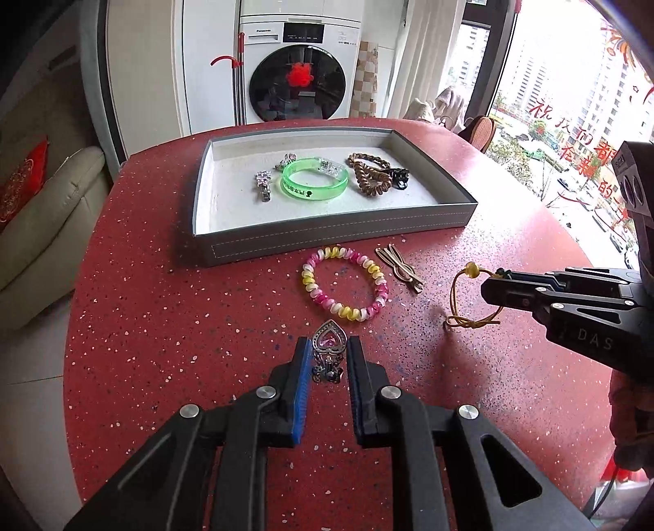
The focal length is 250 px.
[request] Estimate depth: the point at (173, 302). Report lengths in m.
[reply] Roughly 0.174 meters.
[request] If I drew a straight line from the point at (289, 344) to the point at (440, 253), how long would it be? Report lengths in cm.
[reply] ~16.9 centimeters
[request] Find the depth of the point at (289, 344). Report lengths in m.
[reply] That's 0.166 meters.
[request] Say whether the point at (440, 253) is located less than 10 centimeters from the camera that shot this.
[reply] Nope.
